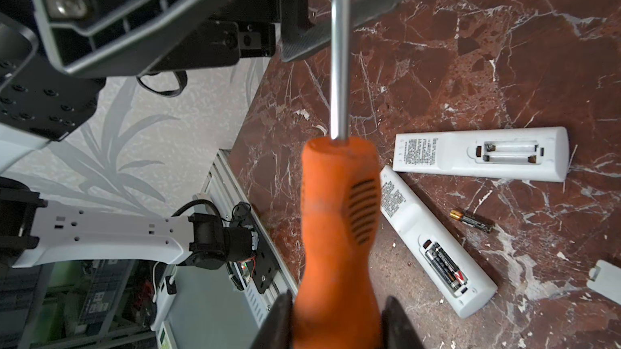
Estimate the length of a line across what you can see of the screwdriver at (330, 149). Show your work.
Actual size ≈ 1.8 cm
Edge pixels: (303, 149), (376, 149)
Size in the image = 376 − 303 = 73 px
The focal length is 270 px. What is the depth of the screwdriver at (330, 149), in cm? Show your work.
Depth = focal length × actual size / size in the image = 270 × 1.8 / 73 = 6.7 cm
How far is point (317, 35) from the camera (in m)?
0.146
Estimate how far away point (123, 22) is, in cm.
7.8
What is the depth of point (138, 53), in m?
0.084
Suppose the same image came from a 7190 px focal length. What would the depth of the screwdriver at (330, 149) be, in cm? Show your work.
Depth = focal length × actual size / size in the image = 7190 × 1.8 / 73 = 177.3 cm
